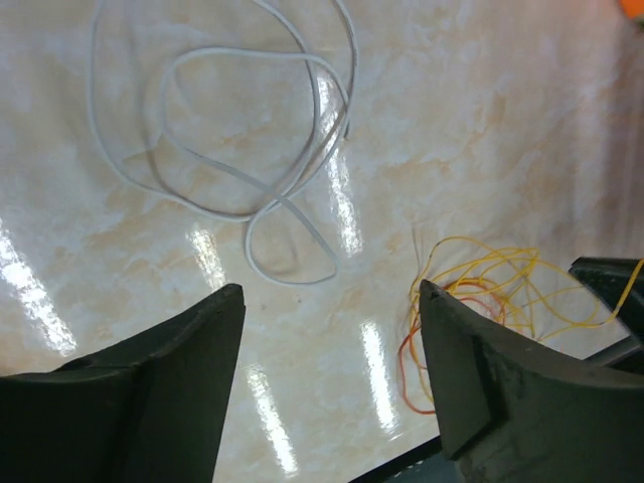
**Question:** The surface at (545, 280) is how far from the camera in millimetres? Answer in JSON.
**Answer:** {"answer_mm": 340}

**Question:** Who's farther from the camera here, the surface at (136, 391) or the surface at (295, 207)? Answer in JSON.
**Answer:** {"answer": "surface at (295, 207)"}

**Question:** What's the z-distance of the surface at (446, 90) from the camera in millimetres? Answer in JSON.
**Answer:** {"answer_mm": 243}

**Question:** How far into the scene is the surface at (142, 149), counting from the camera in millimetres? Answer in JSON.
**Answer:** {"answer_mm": 195}

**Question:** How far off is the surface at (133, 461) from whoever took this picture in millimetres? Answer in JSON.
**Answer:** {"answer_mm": 70}

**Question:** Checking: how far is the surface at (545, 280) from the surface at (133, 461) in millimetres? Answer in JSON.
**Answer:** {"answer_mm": 352}

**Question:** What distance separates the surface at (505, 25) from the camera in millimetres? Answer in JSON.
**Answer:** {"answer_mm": 242}

